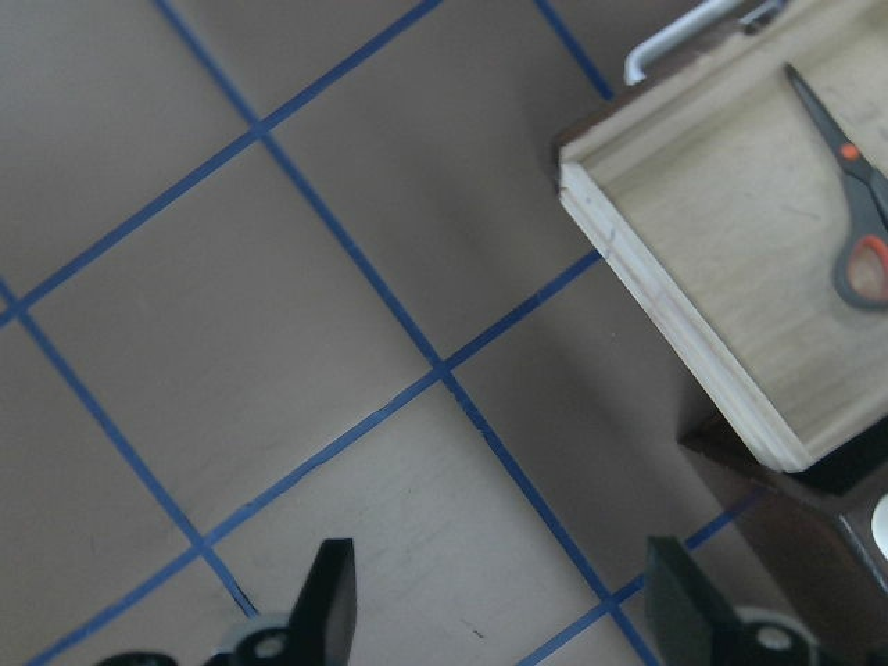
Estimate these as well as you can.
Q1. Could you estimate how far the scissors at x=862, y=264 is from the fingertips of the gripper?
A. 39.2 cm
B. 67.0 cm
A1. A. 39.2 cm

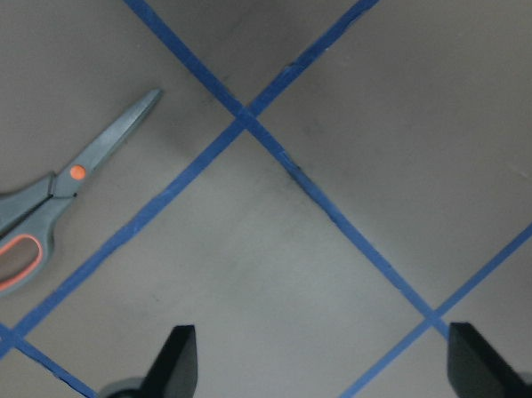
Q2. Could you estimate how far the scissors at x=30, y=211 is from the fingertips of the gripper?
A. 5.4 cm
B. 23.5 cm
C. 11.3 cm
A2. B. 23.5 cm

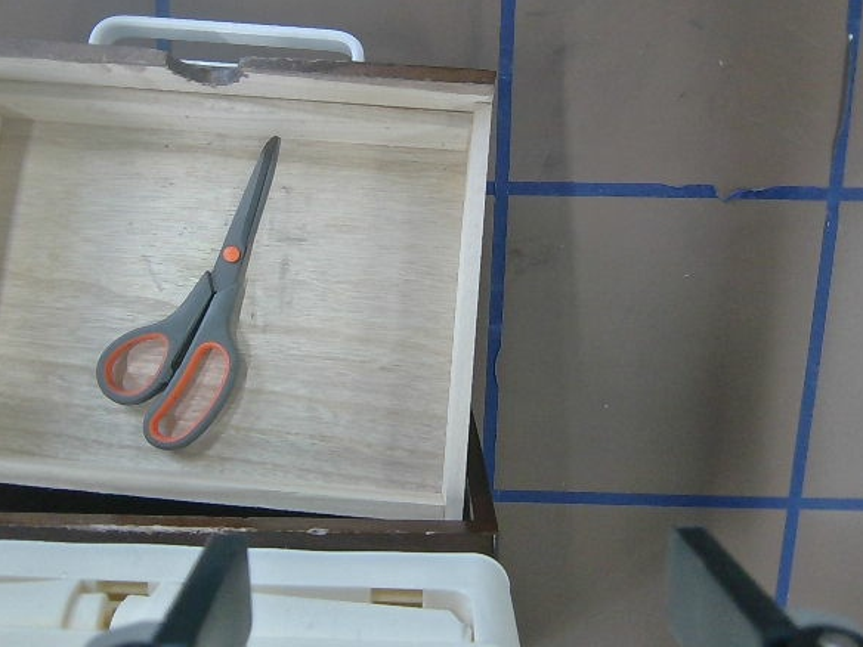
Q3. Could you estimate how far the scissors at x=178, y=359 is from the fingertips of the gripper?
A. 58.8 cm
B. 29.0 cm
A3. B. 29.0 cm

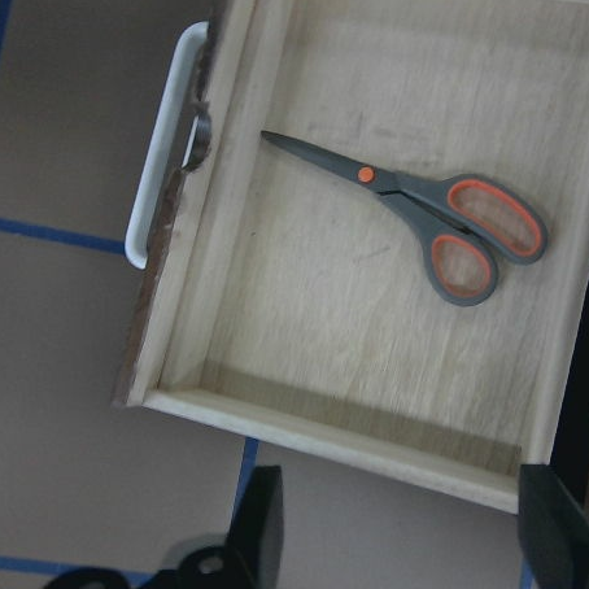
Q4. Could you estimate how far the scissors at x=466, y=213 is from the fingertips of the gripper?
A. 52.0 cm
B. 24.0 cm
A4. B. 24.0 cm

